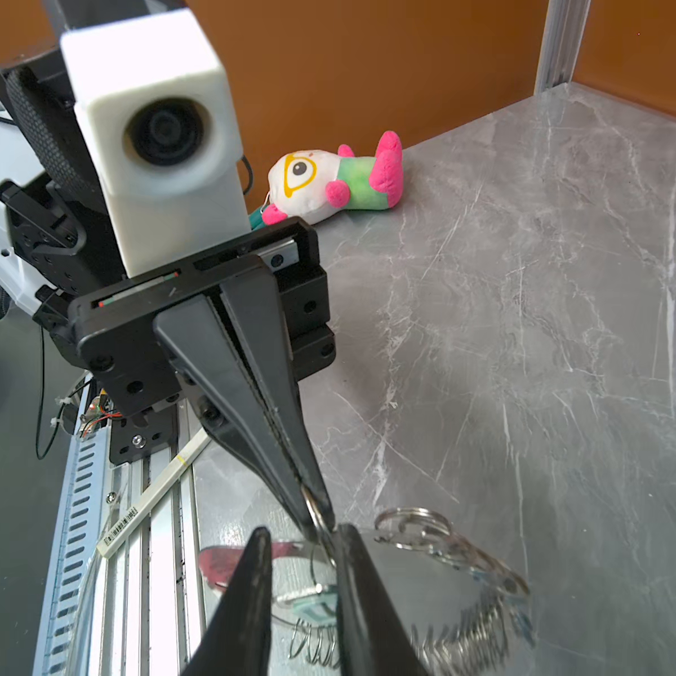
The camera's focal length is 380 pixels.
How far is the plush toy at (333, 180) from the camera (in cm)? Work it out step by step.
Physical size ~ 17.8 cm
Edge pixels: (269, 193), (402, 167)
Size in the image = sqrt((402 - 269)**2 + (193 - 167)**2) = 136 px
Depth = focal length * physical size / size in the image = 380 * 17.8 / 136 = 49.7 cm
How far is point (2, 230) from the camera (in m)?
0.234
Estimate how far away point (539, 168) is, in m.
0.510
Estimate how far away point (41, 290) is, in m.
0.300
